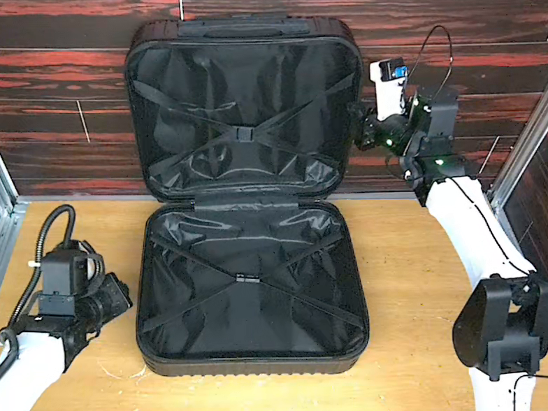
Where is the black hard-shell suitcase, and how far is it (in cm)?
(244, 126), 97.8 cm
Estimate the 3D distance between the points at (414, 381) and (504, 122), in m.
0.592
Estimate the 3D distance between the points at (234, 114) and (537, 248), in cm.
71.8
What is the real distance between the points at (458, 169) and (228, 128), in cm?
41.8
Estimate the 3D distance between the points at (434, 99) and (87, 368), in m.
0.742
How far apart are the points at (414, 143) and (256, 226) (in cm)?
43.6
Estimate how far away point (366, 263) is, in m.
1.104
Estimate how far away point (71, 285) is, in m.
0.688
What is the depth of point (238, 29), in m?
0.846
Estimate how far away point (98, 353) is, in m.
0.960
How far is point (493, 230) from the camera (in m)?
0.653
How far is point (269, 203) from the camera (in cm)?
108.5
